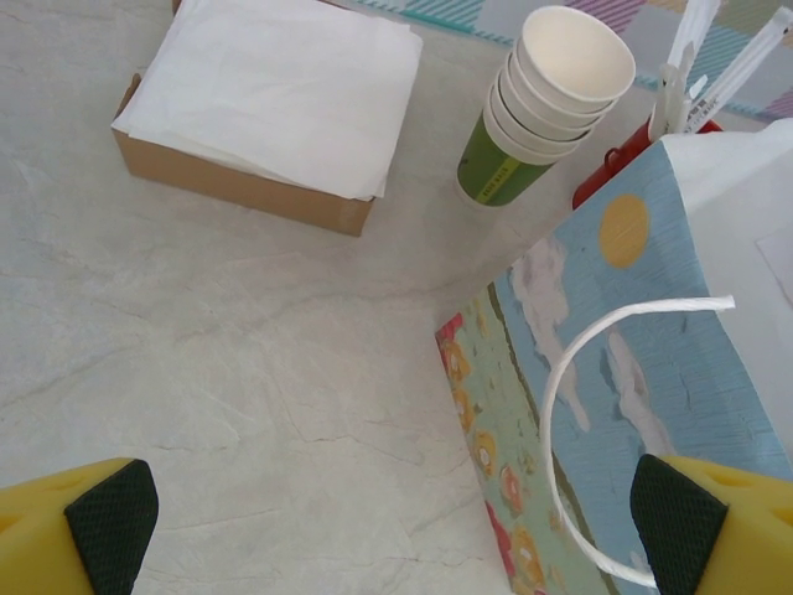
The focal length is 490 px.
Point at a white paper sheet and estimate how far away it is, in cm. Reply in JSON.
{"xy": [281, 89], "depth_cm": 40.6}
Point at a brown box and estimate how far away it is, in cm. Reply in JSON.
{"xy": [153, 161], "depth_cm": 38.9}
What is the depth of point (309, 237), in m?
0.43
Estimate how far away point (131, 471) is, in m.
0.09
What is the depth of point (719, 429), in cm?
16.6
